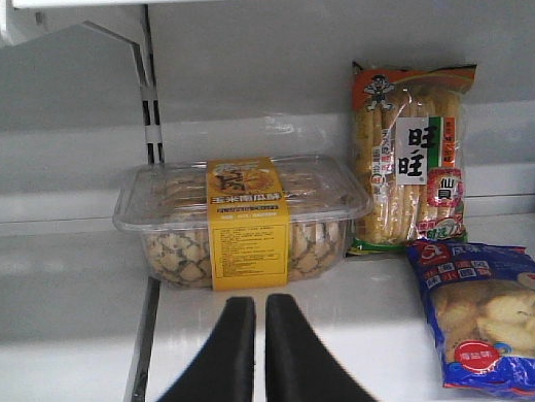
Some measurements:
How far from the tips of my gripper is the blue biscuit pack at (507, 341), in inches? 12.6 inches.
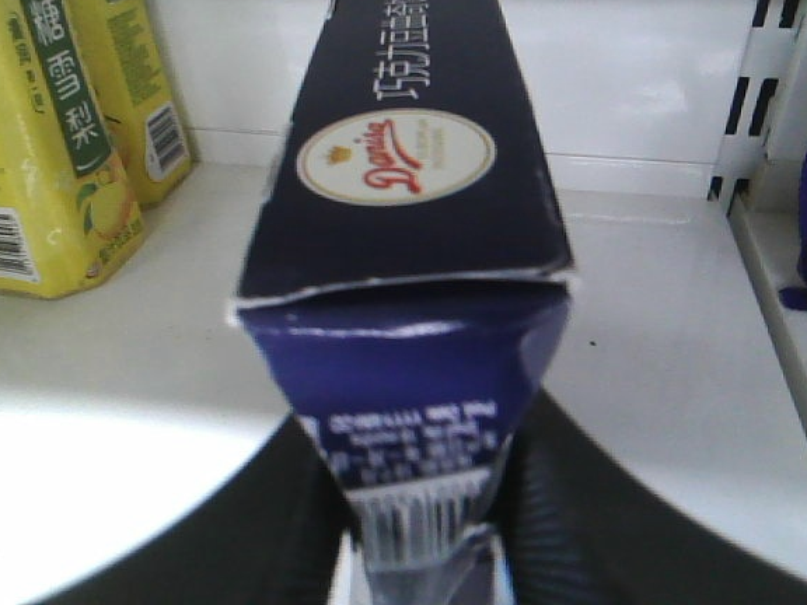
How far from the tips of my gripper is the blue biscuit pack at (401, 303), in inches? 2.3 inches.
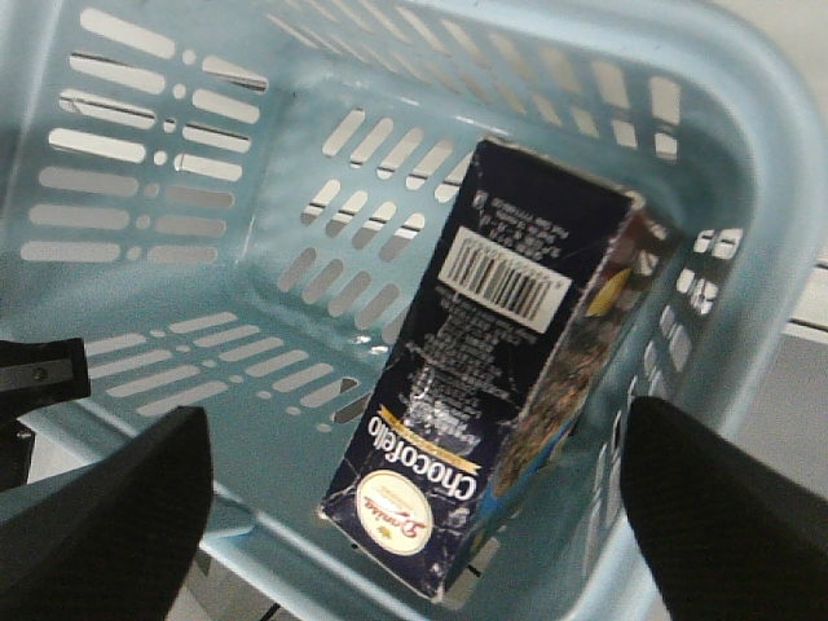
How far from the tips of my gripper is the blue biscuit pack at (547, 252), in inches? 2.3 inches.
